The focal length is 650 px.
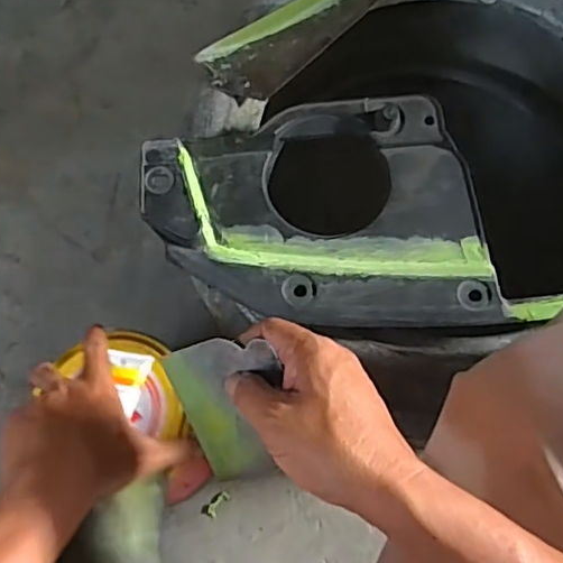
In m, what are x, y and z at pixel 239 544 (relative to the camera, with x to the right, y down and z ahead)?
(-0.043, 0.280, 0.734)

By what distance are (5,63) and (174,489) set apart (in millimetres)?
629

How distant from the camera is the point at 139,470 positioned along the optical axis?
1.730 feet

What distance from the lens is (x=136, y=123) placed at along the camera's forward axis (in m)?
0.889

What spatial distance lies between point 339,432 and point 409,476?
4.5 cm

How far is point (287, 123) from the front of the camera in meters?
0.625

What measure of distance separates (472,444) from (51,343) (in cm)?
54.0

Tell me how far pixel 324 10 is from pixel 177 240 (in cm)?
30.7

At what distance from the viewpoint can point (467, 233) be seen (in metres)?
0.601

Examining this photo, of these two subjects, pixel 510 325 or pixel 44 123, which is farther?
pixel 44 123

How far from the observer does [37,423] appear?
501 millimetres

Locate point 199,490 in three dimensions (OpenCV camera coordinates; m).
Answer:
(-0.088, 0.226, 0.746)

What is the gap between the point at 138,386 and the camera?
1.974 feet

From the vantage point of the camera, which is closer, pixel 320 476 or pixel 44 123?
pixel 320 476

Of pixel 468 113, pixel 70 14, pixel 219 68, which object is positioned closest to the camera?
pixel 219 68

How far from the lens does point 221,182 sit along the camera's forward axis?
61.5cm

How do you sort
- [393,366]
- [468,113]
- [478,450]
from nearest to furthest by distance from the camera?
1. [478,450]
2. [393,366]
3. [468,113]

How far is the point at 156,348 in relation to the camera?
2.060 feet

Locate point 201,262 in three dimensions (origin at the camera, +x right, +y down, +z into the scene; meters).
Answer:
(-0.070, -0.017, 0.584)

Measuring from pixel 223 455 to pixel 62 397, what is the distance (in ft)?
0.466

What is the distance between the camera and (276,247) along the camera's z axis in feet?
1.963

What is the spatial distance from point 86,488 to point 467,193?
0.410 metres

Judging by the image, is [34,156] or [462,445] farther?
[34,156]
